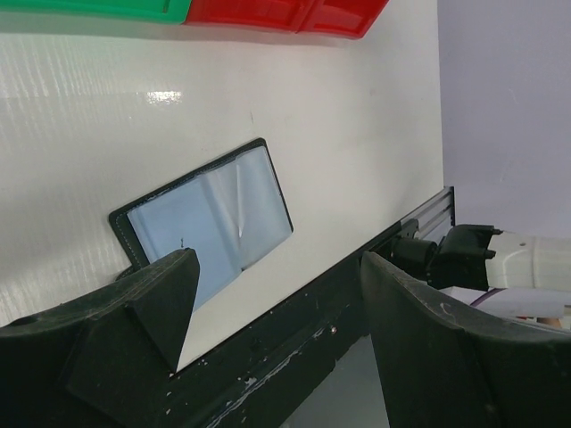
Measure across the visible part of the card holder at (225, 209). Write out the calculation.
True size ≈ 9.8 cm
Edge pixels: (183, 176), (235, 277)
Apparent size = √((235 − 183)² + (277 − 176)²) = 114 px
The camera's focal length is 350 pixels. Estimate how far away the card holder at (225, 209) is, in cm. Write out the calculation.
Distance = focal length × true size ÷ apparent size = 350 × 9.8 ÷ 114 = 30.1 cm
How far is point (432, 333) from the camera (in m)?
0.073
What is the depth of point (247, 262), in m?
0.318
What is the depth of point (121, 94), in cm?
23.5
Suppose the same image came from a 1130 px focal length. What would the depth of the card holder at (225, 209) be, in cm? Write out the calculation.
Distance = focal length × true size ÷ apparent size = 1130 × 9.8 ÷ 114 = 97.1 cm
